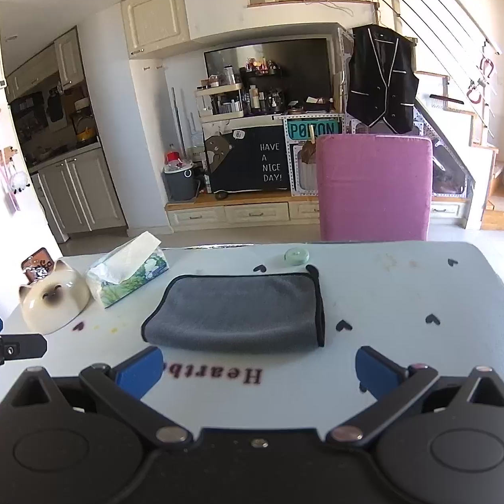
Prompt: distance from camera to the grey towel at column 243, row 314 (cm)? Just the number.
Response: 50.6

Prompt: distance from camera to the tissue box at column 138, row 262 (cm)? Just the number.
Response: 58.8

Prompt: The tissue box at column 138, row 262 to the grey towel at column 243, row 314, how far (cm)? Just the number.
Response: 25.8

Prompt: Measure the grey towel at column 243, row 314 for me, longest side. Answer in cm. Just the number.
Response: 30.3

